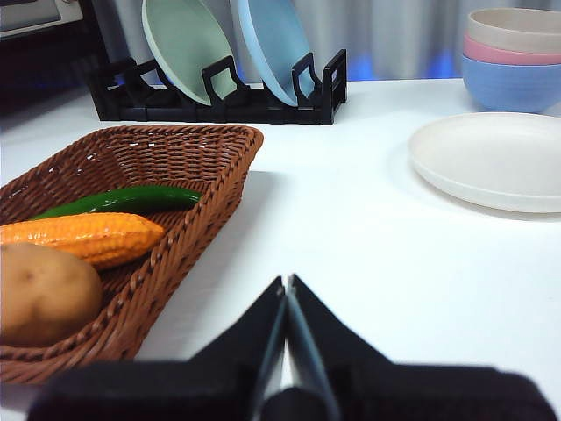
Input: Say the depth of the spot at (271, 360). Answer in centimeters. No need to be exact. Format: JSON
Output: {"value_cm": 9}
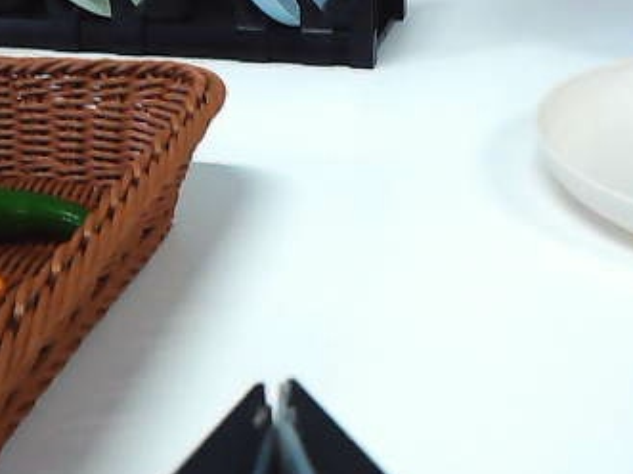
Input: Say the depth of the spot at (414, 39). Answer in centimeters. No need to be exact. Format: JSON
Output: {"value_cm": 63}
